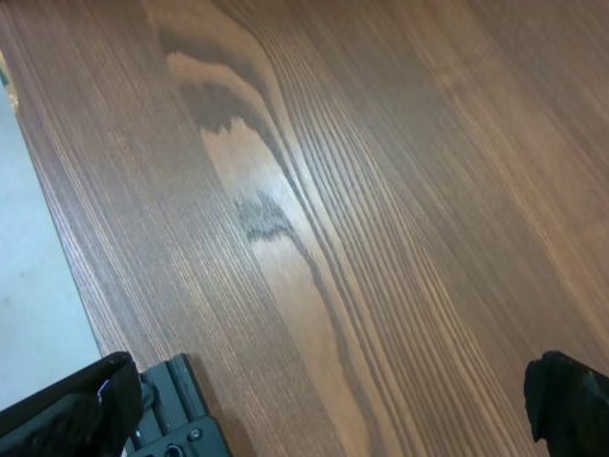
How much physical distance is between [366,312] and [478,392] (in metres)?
0.125

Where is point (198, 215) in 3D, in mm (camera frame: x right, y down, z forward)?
(-97, -12, 391)

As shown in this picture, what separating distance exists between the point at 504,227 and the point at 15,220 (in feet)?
1.508

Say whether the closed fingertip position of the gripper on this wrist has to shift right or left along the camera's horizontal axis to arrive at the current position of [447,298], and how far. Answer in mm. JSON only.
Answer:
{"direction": "right", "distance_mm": 129}

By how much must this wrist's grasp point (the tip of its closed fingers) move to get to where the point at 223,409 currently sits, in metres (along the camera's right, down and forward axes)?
(-0.072, 0.113, 0.244)

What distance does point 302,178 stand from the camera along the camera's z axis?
1.351 ft

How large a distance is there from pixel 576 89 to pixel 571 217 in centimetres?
18.3

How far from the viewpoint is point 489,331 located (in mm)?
377

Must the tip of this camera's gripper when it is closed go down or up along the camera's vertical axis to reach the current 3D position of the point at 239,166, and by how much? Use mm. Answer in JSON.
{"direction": "up", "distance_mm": 94}

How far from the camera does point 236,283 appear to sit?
37.3 centimetres

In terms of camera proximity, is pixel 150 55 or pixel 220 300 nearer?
pixel 220 300

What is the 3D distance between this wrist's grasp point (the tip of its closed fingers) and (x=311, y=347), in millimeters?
274

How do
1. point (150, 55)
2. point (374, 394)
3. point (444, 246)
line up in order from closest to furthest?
point (374, 394), point (444, 246), point (150, 55)

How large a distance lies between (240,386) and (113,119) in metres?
0.279

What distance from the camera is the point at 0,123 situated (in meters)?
0.404

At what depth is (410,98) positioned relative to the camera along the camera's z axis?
457mm

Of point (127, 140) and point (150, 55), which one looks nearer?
point (127, 140)

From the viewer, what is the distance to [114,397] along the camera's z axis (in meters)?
0.090

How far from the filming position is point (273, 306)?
14.51 inches

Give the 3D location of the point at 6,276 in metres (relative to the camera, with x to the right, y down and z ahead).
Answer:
(-0.245, 0.040, 0.361)

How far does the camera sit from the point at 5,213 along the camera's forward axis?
37.7 cm

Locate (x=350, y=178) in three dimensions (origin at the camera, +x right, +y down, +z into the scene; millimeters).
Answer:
(48, -51, 416)

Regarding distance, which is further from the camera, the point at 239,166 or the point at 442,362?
the point at 239,166

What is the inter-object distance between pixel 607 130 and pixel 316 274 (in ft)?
1.332

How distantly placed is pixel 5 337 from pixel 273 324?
0.211 meters

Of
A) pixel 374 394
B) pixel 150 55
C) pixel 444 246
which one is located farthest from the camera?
pixel 150 55

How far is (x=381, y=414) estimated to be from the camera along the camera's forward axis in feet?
1.134
